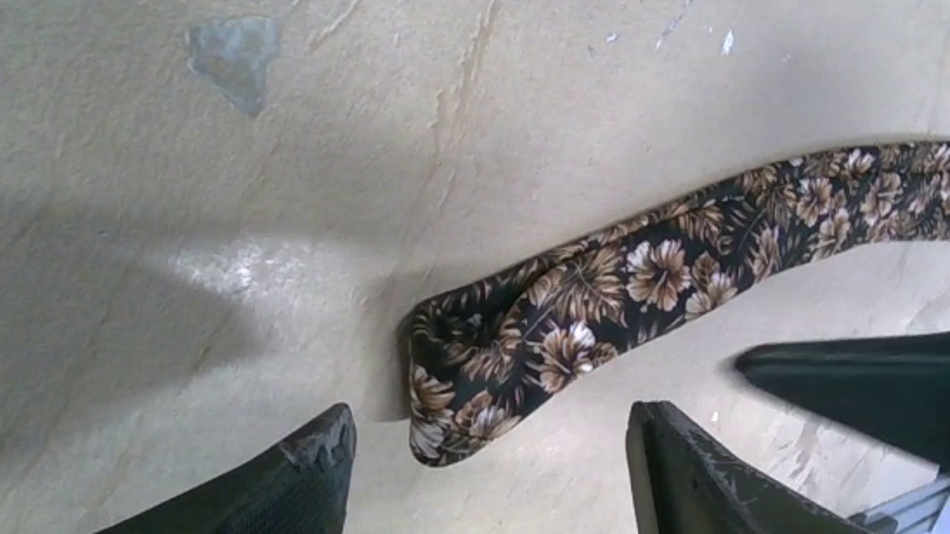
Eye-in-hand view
The gripper's remaining advance to be level with the fabric seen at 526,328 is 43mm.
The horizontal offset in the image from the tool tip to the fabric seen at 526,328 is 3mm to the right.
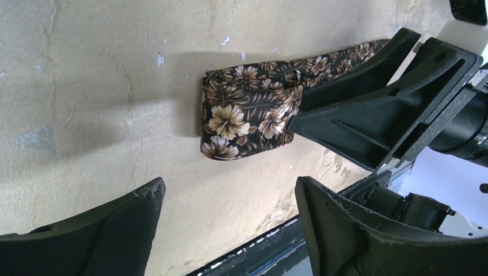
The gripper's remaining advance to be level with the fabric seen at 251,92 is 56mm.
The horizontal offset in the image from the tool tip to the fabric seen at 251,92 is 11mm to the right.
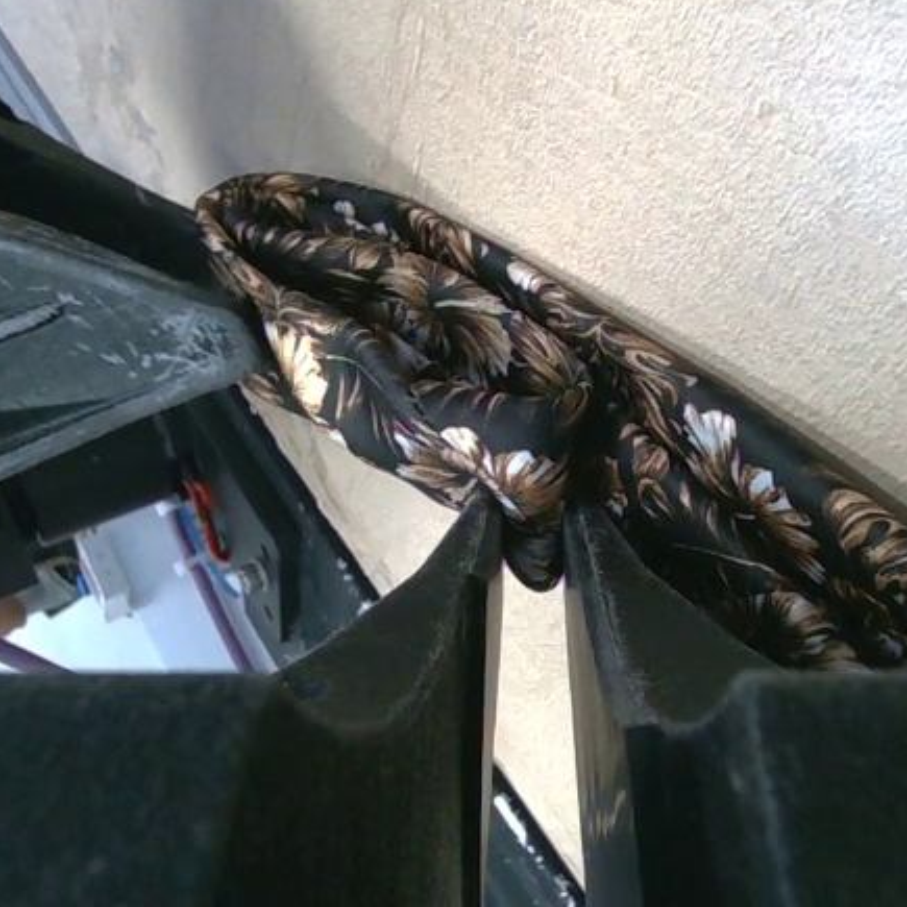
The gripper's remaining advance to be level with the fabric seen at 463,370 is 17mm.
The horizontal offset in the image from the tool tip to the fabric seen at 463,370 is 11mm to the left.
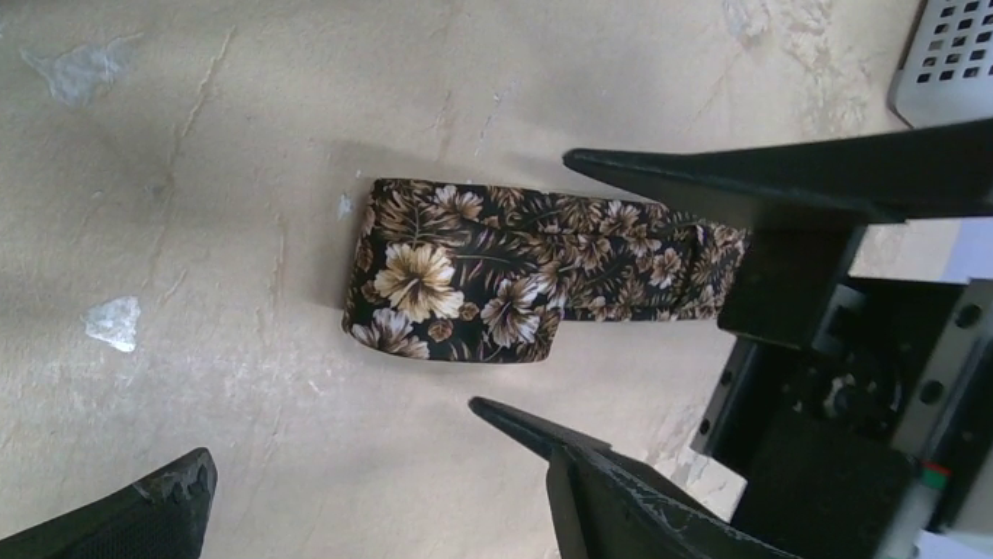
The gripper's remaining advance to be level with the fabric seen at 487,262 is 78mm.
The horizontal offset in the image from the tool tip to the fabric seen at 487,262 is 28mm to the right.
